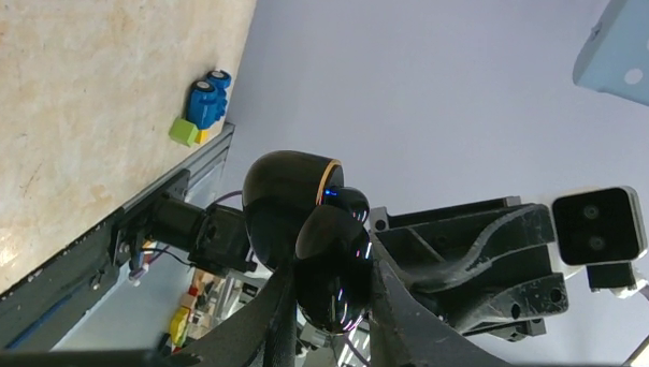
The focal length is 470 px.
depth reading for the surface at <282, 317>: 0.101m
the surface at <149, 236> depth: 0.612m
distance between the surface at <154, 309> and the surface at <512, 37>: 0.767m
excess range of the surface at <251, 32> relative to the surface at <391, 230>: 0.582m
camera-to-surface at <154, 309> distance: 0.820m
